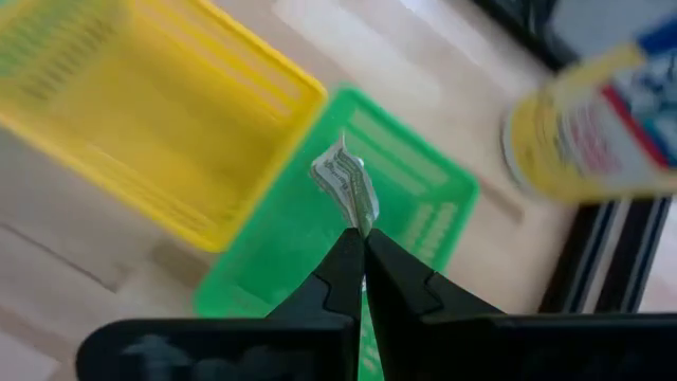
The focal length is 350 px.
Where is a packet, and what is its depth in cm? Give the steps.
Pixel: (347, 186)
Endpoints: (333, 198), (367, 173)
Size in pixels = sqrt((367 - 333)**2 + (198 - 173)**2) = 42 px
True size ~ 1.4 cm
Depth = focal length * true size / size in pixels = 350 * 1.4 / 42 = 11.7 cm
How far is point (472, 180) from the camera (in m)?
0.222
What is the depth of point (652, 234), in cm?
31.3
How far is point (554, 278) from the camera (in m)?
0.294
